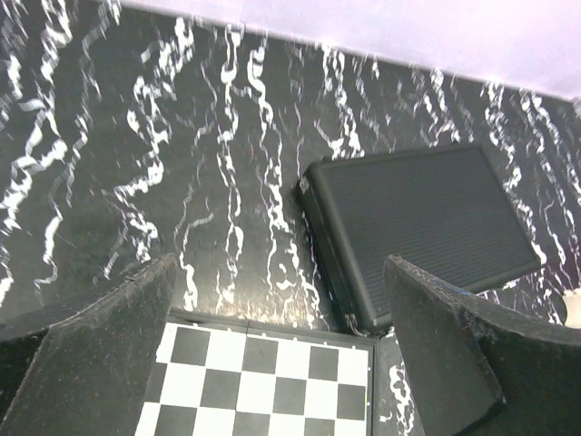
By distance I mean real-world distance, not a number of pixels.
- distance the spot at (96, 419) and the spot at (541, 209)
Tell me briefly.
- About 73.0 cm, straight-line.
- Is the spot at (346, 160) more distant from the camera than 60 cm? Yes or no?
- no
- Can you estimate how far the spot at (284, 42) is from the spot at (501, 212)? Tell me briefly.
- Just about 41.4 cm.
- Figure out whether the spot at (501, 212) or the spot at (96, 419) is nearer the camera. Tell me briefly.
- It looks like the spot at (96, 419) is nearer.
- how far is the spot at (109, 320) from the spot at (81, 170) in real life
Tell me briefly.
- About 36.4 cm, straight-line.
